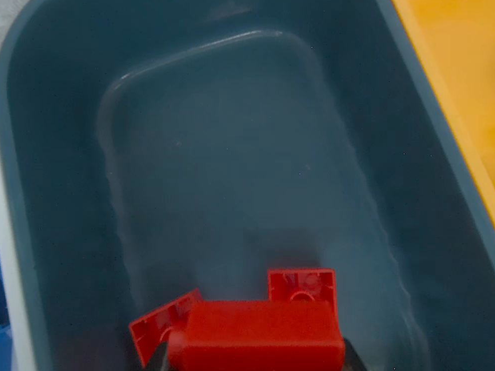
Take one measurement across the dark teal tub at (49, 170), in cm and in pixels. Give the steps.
True size ≈ 16.8 cm
Opposite edges: (16, 252), (470, 177)
Size in pixels = √((470 - 16)² + (252 - 177)²) = 460 px
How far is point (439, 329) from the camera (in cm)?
16.0
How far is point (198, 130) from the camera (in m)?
0.195
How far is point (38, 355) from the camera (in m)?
0.114
